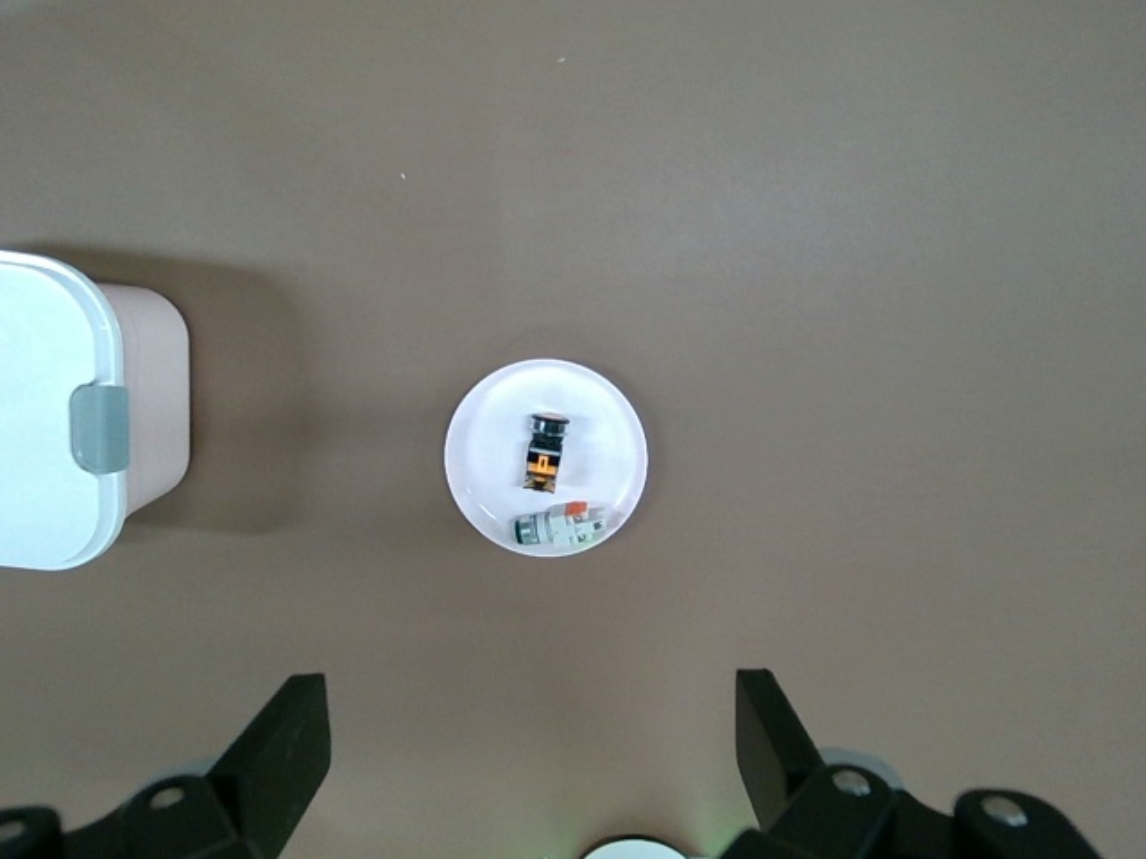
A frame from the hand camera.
Query: What is the longest measurement of the grey latch? A rough figure will do.
Result: 6 cm
Query: What's the depth of the grey latch in this frame? A rough figure will do.
Result: 50 cm
